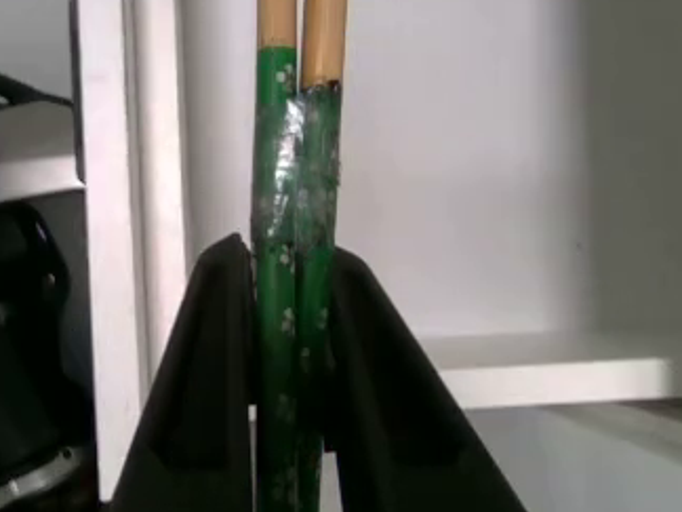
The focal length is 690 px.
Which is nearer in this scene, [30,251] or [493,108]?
[493,108]

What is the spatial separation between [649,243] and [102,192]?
1.168 feet

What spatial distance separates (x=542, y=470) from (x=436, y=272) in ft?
0.43

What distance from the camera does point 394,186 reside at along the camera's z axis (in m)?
0.45

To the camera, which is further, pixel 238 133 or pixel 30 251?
pixel 30 251

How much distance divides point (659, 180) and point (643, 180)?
10 millimetres

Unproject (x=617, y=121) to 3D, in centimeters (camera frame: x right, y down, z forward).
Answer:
(17.1, -8.4, 46.4)

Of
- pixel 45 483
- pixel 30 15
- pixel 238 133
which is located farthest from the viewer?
pixel 30 15

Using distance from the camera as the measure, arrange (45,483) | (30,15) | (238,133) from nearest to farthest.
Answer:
(238,133), (45,483), (30,15)

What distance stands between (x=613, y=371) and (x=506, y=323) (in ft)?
0.43

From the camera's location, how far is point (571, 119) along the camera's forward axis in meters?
0.46

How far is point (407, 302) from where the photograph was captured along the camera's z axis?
0.45 meters

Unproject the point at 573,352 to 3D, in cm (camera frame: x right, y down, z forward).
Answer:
(11.3, 4.9, 35.8)

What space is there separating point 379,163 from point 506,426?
0.19 meters

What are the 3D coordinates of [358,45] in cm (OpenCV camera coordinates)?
(0.9, -13.4, 44.6)

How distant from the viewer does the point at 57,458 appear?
0.57m

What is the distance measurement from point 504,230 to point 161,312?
0.850ft

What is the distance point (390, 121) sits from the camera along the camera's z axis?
1.470 feet

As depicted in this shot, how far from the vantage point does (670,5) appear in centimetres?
46.8

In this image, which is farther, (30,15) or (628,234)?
(30,15)

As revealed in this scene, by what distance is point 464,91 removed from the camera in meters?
0.46

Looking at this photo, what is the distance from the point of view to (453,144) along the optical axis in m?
0.45

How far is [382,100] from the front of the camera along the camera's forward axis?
0.45 m
